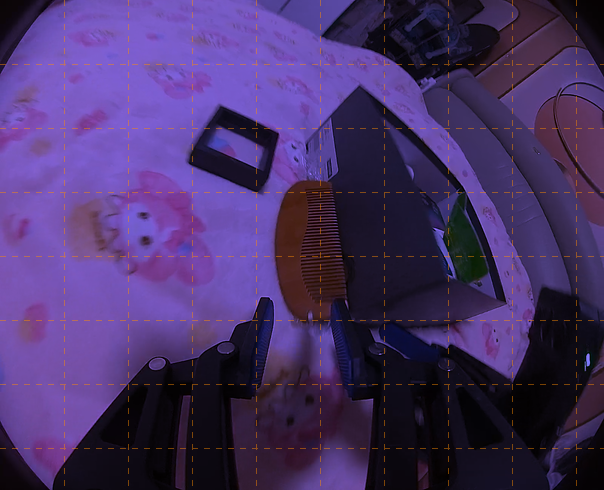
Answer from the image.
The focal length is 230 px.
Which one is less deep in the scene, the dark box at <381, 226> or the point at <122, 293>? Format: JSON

{"result": "point at <122, 293>"}

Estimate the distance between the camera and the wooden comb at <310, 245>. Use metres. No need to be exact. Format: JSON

{"result_m": 0.18}

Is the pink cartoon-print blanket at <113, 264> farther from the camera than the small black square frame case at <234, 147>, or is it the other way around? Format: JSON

{"result": "small black square frame case"}

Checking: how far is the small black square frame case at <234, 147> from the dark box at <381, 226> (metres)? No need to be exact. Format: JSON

{"result_m": 0.15}

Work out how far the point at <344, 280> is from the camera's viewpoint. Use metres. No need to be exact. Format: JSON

{"result_m": 0.16}

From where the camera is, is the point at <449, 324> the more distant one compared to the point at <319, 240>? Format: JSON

{"result": true}

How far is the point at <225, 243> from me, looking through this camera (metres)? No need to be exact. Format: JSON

{"result_m": 0.15}

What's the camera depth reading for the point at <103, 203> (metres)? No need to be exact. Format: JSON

{"result_m": 0.11}

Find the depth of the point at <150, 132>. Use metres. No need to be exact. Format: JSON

{"result_m": 0.15}

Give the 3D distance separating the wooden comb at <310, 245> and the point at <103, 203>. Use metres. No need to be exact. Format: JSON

{"result_m": 0.15}

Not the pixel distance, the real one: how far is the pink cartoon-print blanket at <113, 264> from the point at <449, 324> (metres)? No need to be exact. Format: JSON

{"result_m": 0.40}

